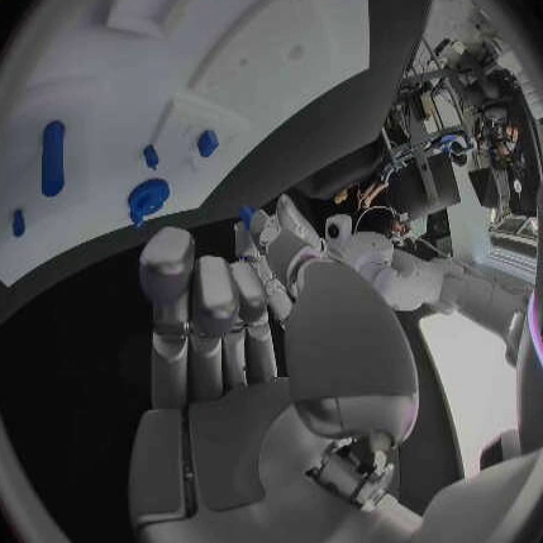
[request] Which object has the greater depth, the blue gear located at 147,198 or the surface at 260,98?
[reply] the blue gear located at 147,198
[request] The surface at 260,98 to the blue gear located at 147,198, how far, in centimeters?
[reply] around 17.1 centimeters
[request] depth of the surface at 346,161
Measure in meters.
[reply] around 1.210 meters
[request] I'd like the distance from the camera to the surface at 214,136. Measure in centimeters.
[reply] around 16.2 centimeters
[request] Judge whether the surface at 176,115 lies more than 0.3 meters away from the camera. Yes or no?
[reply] no
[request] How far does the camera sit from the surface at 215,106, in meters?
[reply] around 0.136 meters
